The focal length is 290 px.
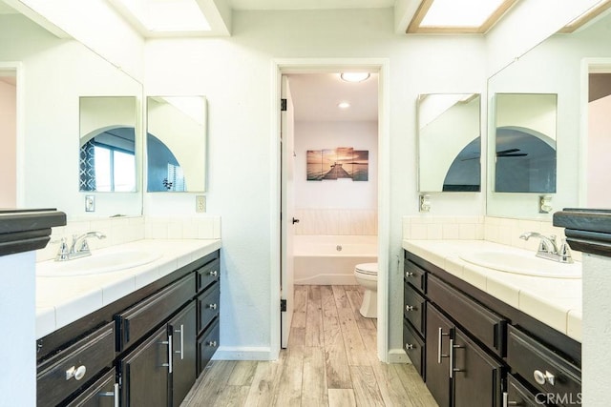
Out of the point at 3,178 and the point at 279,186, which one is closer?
the point at 3,178

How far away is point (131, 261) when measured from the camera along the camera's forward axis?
154 centimetres

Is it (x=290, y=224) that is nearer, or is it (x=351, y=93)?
(x=290, y=224)

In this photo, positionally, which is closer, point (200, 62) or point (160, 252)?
point (160, 252)

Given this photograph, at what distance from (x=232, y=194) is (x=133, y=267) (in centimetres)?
94

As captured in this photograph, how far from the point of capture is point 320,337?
2365mm

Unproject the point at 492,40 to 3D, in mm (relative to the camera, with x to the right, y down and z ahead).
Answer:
(1239, -1084, 1903)

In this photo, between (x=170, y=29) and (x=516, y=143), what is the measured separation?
7.69 ft

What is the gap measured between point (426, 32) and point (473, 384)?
2039 mm

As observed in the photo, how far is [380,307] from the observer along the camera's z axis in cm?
202

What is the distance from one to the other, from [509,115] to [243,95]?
1727 mm

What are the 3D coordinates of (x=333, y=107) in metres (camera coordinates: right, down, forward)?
(0.38, -1.30, 3.87)

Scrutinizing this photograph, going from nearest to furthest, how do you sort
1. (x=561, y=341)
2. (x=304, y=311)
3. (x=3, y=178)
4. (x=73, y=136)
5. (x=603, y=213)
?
1. (x=603, y=213)
2. (x=561, y=341)
3. (x=3, y=178)
4. (x=73, y=136)
5. (x=304, y=311)

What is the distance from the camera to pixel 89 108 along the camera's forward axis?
1.54 meters

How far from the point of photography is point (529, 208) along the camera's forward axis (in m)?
1.61

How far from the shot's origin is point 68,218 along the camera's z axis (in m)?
1.38

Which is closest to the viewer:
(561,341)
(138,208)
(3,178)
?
(561,341)

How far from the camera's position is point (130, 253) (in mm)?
1565

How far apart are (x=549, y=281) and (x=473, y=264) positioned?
0.28 meters

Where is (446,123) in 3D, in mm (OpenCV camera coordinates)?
(967, -551, 1970)

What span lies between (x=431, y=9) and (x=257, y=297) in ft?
7.29

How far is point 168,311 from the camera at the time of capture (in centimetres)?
131

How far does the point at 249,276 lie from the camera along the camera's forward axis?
2018mm
